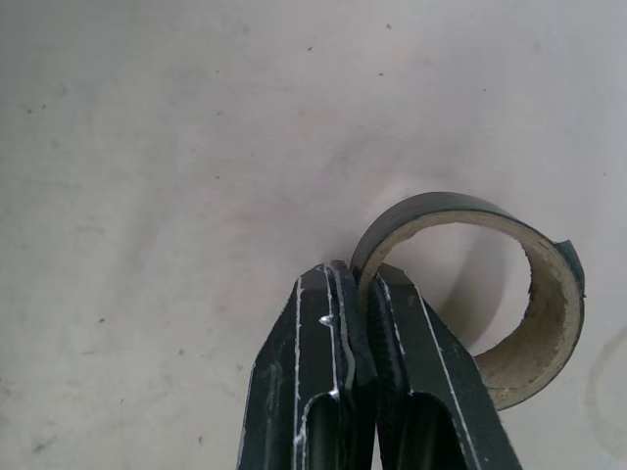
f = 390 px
From the lens, pixel (549, 341) is about 3.5in away.
Along the camera's viewing axis, pixel (28, 240) is 3.8in out.
The Euclidean distance from pixel (426, 155) to pixel (537, 385) measures 2.5in.
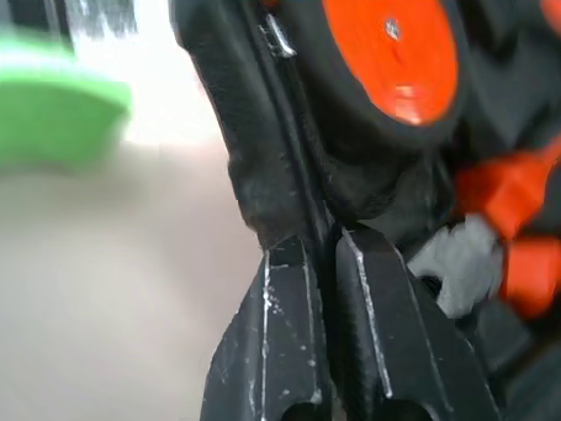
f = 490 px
From the lens, pixel (266, 269) is about 3.2in away.
Along the camera's viewing axis, pixel (327, 275) is 3.6in out.
The Euclidean distance from pixel (417, 29) to pixel (266, 269) measures 2.6in.
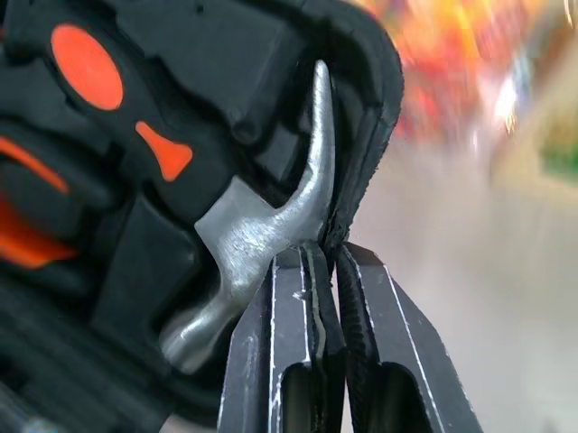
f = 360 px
From the lens, pixel (69, 288) is about 5.2in away.
Along the camera's viewing axis, pixel (36, 292) is 5.3in out.
The Euclidean distance from pixel (69, 288) to pixel (36, 292) measures 0.5in.
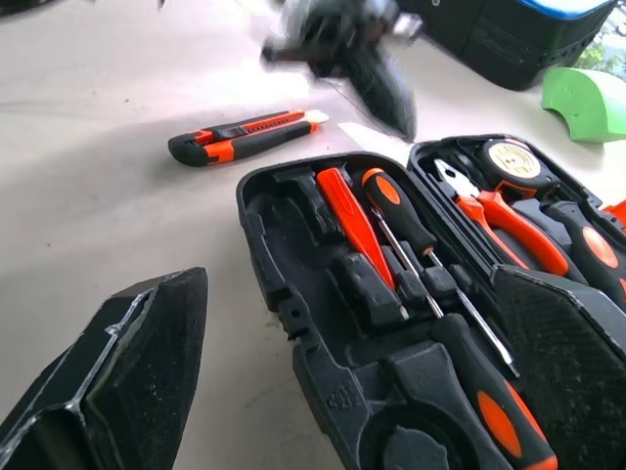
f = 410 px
From the lens, pixel (373, 418) is about 7.8in away.
Along the camera's viewing axis, pixel (403, 451) is 7.5in out.
The Euclidean distance from pixel (154, 368) to pixel (403, 451) measures 6.4in.
